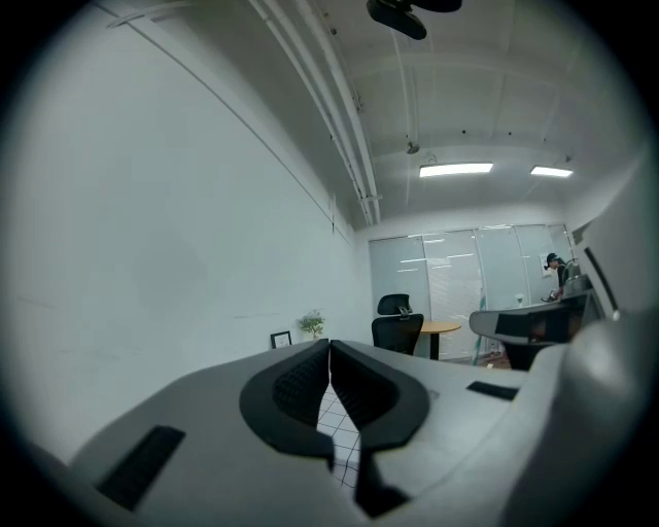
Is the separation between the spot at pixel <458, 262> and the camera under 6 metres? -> Yes.
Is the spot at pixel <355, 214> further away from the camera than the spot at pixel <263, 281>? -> Yes.
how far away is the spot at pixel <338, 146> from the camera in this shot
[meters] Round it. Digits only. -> 1.5
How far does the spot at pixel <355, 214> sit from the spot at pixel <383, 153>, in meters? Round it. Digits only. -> 1.5
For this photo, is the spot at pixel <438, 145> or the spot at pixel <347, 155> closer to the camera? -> spot at pixel <347, 155>
